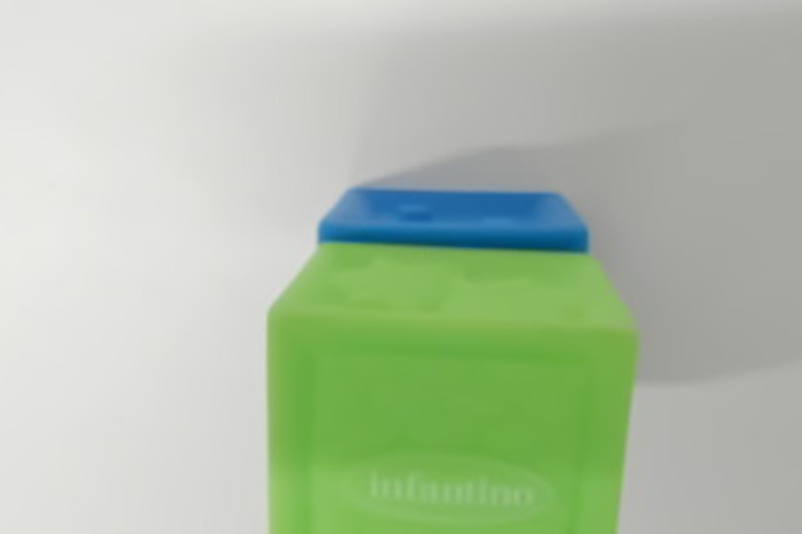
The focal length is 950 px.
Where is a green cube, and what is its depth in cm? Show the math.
Position in the image: (451, 385)
Edge pixels: (271, 436), (623, 451)
Span in pixels = √((623 − 271)² + (451 − 436)²) = 352 px
Real span ≈ 5.3 cm
Depth = focal length × real span / span in pixels = 950 × 5.3 / 352 = 14.3 cm
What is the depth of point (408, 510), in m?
0.15
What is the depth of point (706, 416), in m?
0.25
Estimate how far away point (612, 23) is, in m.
0.22
